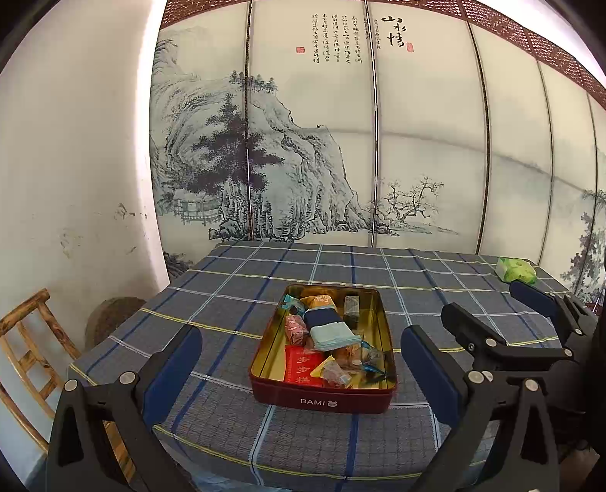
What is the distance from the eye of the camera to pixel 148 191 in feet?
3.07

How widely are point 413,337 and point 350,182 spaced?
84.0cm

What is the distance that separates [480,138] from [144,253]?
5.305 feet

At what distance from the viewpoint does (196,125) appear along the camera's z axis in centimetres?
82.2

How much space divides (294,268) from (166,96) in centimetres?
95.5

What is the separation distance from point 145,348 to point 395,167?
0.95m

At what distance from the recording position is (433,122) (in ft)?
2.43

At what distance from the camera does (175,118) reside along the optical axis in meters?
0.81

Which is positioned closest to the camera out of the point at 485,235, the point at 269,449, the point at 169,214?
the point at 269,449

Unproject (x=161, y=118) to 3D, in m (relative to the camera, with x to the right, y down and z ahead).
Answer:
(-0.625, -0.583, 0.810)

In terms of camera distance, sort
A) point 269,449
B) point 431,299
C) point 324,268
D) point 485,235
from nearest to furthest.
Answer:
point 269,449, point 431,299, point 324,268, point 485,235

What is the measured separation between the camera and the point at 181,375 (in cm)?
7.9

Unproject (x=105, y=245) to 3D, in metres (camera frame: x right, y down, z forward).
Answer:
(-0.841, -0.017, 0.755)

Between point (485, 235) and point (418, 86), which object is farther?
point (485, 235)

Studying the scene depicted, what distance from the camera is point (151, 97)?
0.77m

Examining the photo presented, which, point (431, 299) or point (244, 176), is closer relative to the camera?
point (431, 299)

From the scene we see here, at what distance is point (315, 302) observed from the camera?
418 mm

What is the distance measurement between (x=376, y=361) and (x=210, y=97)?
103.1 centimetres

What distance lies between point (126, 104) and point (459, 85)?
144.9 cm

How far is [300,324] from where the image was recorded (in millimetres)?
360

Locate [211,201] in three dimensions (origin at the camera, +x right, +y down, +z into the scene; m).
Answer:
(-0.380, -0.191, 0.933)

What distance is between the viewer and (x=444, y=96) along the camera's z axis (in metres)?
0.69

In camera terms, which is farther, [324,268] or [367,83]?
[367,83]
